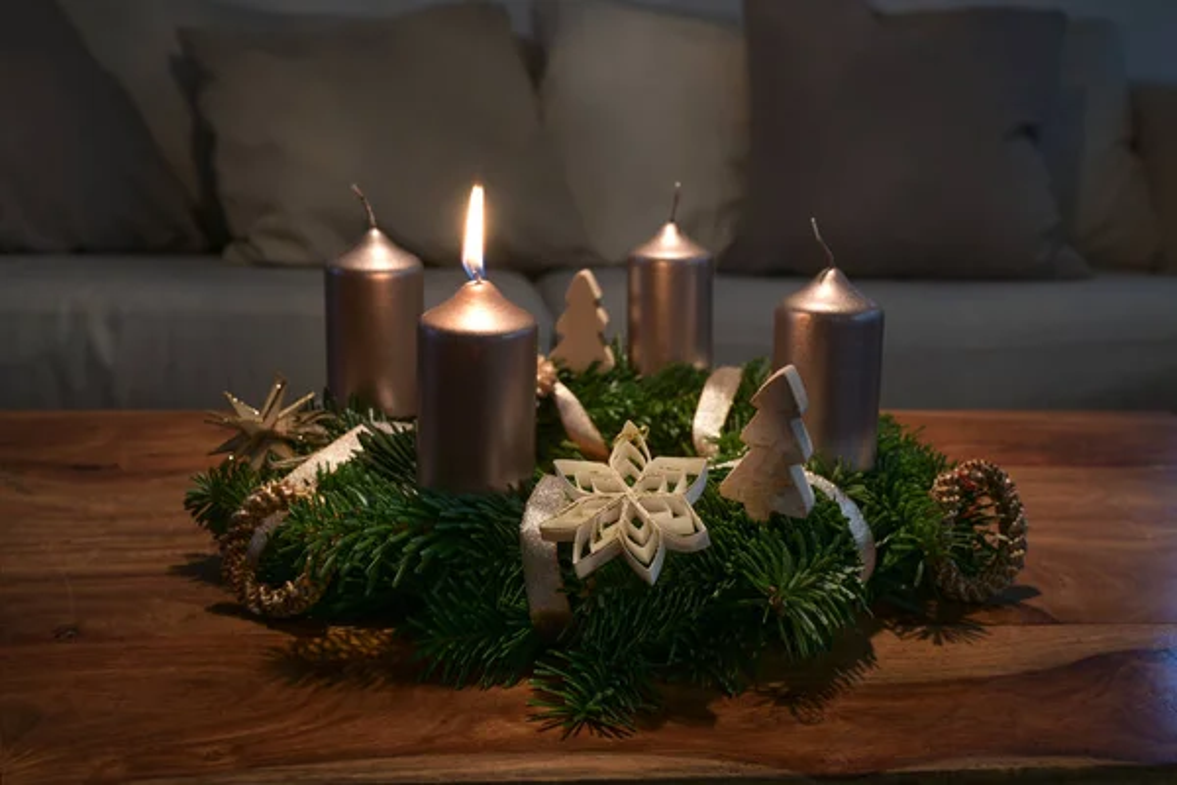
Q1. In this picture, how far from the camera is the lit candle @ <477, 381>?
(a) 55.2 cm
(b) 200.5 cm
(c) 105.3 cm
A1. c

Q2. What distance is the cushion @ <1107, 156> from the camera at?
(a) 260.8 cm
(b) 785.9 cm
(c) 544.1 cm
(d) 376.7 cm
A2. a

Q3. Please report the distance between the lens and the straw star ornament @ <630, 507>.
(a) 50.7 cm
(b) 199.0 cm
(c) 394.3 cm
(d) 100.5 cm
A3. d

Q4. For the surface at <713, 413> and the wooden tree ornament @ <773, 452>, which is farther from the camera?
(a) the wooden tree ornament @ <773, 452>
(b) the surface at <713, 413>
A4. b

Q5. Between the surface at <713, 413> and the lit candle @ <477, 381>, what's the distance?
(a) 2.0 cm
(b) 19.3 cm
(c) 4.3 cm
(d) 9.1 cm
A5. b

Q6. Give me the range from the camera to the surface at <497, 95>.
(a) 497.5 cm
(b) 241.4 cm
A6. b

